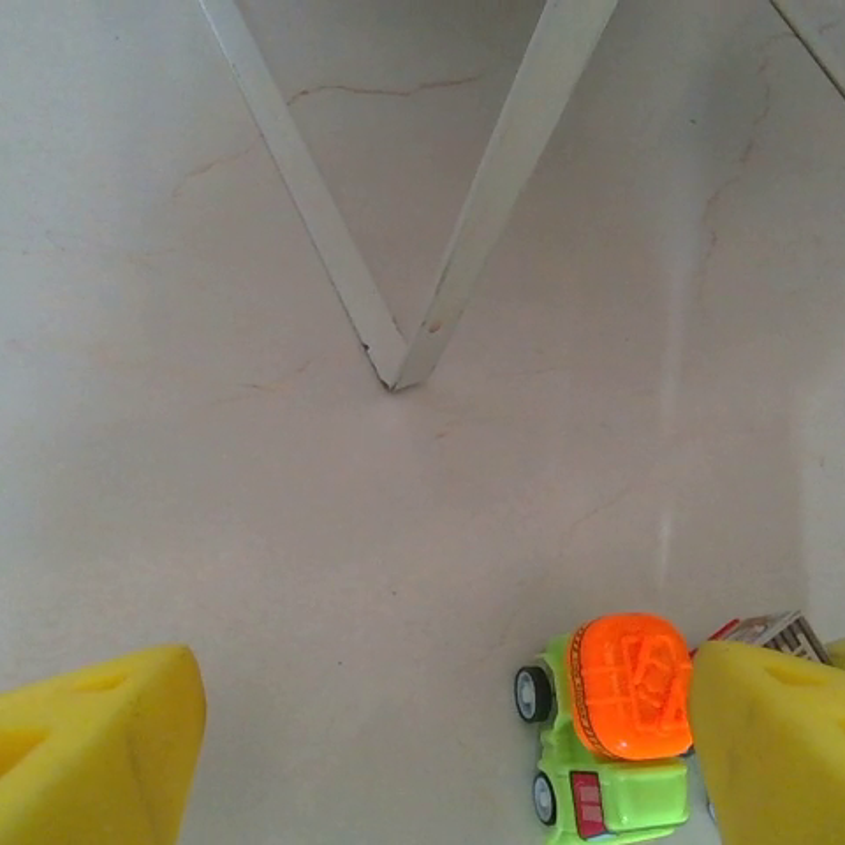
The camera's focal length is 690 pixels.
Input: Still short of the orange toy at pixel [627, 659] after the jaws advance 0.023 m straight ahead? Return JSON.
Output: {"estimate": true}
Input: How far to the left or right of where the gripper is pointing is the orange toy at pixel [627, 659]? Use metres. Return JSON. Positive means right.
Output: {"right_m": 0.039}
